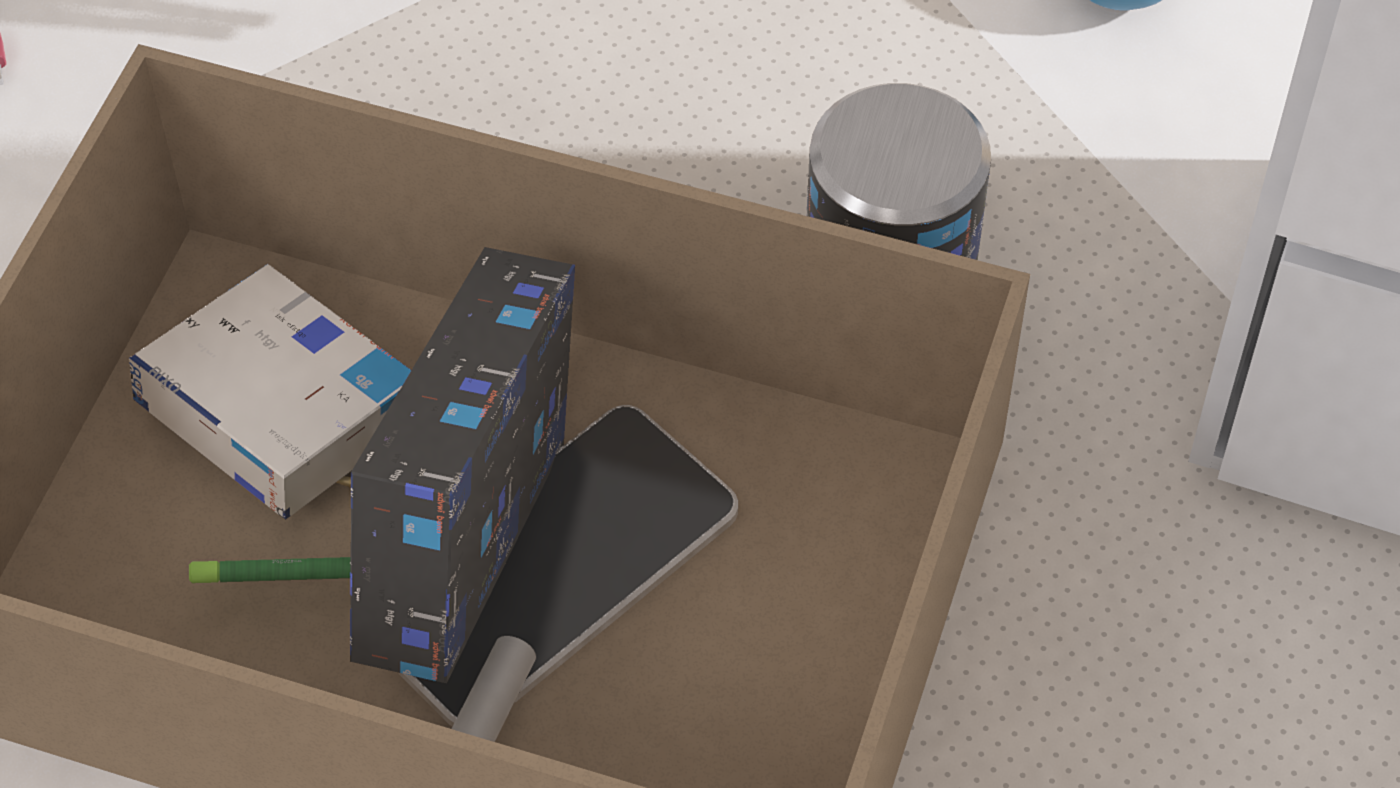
How far is the phone at column 592, row 547 from me, looking through this camera? No need to be exact. Answer: 1120 mm from the camera.
From the camera, how far is the spot at pixel column 830, row 693? No need to be exact. Answer: Roughly 1091 mm from the viewpoint.
What's the distance from my viewpoint to the cylinder at column 496, row 688? No need to be exact. Answer: That's 1061 mm.
I want to know how far the spot at pixel column 49, row 423 is from the camera. No need to be exact. Answer: It's roughly 1129 mm from the lens.
Which is at less depth: the spot at pixel column 514, row 610 or the spot at pixel column 923, row 79? Answer: It's the spot at pixel column 514, row 610.
